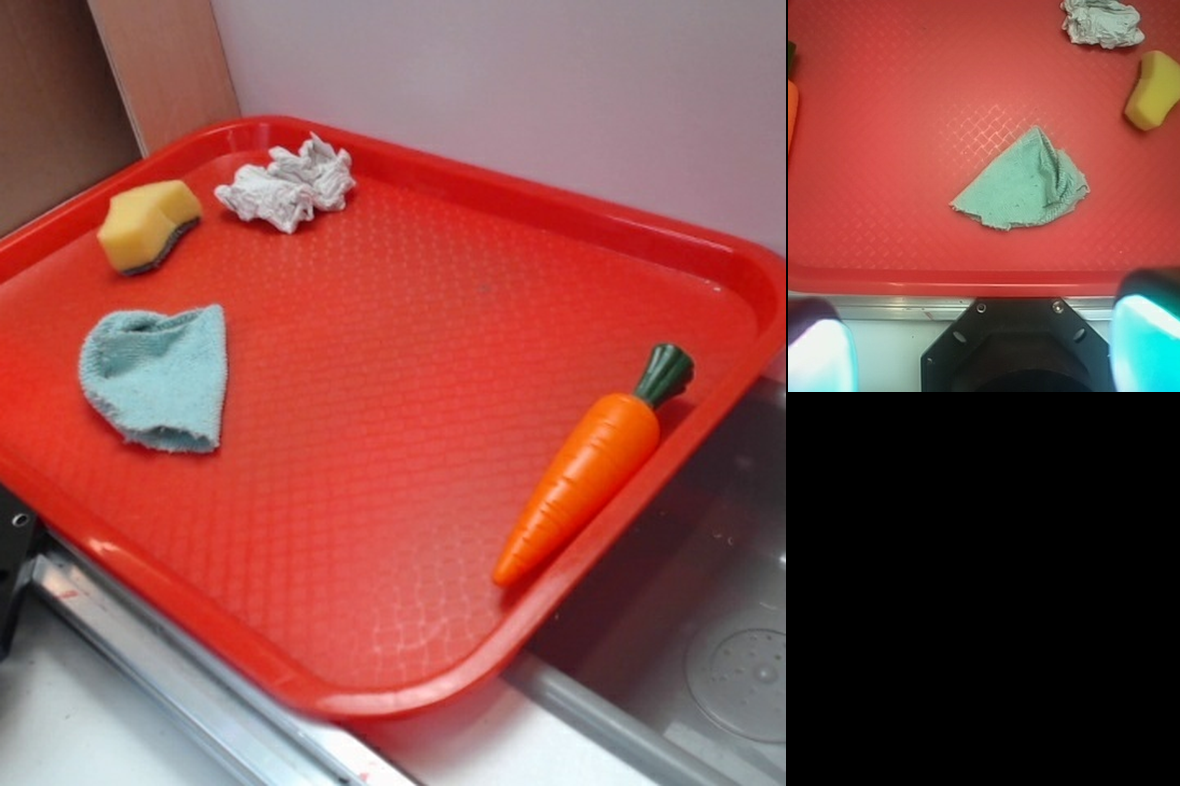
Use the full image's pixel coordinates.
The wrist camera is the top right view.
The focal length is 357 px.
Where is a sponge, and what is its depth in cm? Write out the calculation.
Pixel: (1156, 91)
Edge pixels: (1126, 118), (1177, 61)
Apparent size = √((1177 − 1126)² + (118 − 61)²) = 76 px
Real size ≈ 6.1 cm
Depth = focal length × real size / apparent size = 357 × 6.1 / 76 = 28.7 cm
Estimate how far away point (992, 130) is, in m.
0.304
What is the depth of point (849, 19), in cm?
31.2
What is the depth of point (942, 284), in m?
0.280
